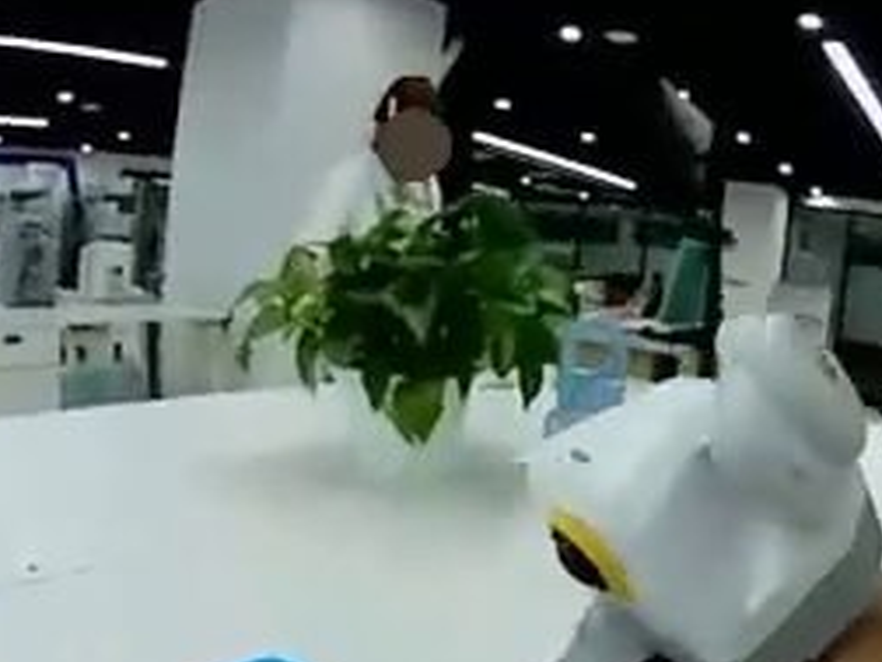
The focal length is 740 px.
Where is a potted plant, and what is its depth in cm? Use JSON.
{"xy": [414, 306], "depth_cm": 73.6}
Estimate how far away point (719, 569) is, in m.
0.15
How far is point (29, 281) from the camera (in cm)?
273.6
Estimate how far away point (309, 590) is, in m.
0.55
